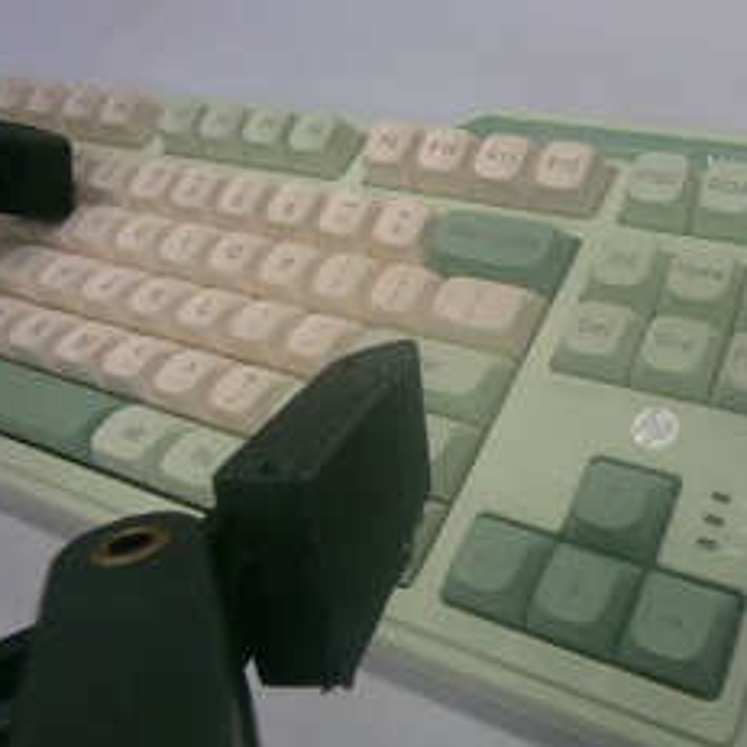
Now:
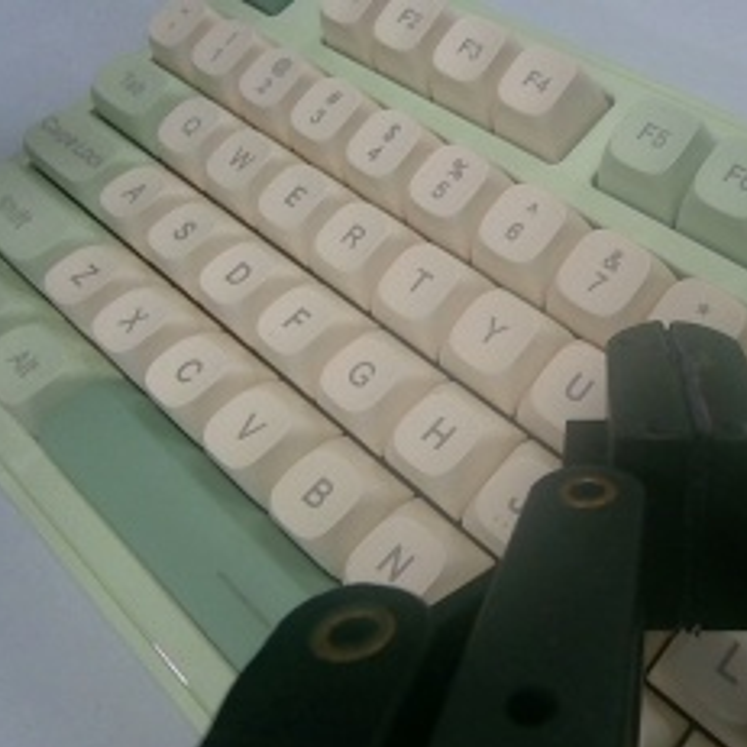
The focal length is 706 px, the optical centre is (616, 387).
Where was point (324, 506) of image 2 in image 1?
out of view
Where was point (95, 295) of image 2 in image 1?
out of view
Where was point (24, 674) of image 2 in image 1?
out of view
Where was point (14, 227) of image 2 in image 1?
out of view
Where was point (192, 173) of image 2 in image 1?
out of view
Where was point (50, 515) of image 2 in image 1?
out of view
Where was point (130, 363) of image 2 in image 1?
out of view
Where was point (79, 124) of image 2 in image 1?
out of view
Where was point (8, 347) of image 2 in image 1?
out of view
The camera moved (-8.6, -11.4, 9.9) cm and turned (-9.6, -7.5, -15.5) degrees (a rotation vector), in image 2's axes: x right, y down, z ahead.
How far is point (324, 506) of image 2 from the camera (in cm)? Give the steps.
Match in image 1: out of view, so can't triangulate
Depth ≈ 11.0 cm
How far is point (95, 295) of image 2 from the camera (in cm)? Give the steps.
Match in image 1: out of view, so can't triangulate
Depth ≈ 13.6 cm
